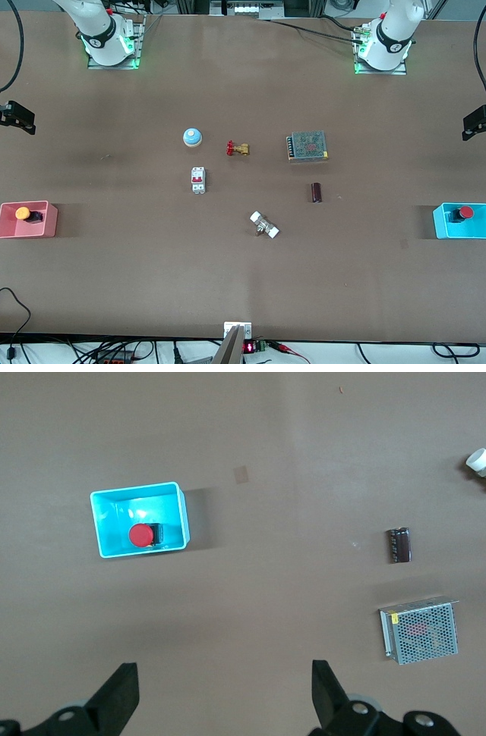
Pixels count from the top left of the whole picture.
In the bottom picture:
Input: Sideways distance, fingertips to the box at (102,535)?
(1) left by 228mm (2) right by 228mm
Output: 1
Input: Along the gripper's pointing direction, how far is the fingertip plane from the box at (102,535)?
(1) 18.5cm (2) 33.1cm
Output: 2
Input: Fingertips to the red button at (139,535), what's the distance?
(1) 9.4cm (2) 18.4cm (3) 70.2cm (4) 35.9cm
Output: 4
